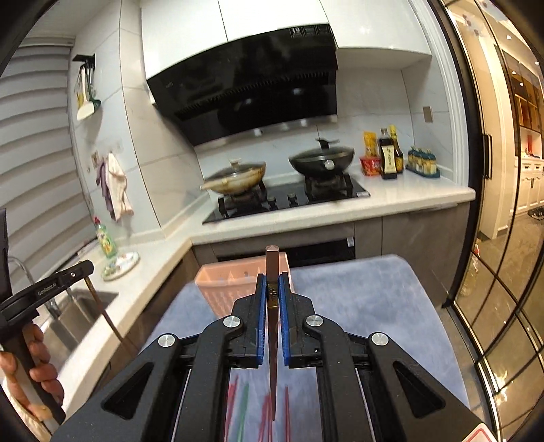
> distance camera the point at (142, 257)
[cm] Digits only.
75.3
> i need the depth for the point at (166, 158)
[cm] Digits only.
94.2
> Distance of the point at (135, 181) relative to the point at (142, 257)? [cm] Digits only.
33.5
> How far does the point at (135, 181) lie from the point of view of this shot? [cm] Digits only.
77.3
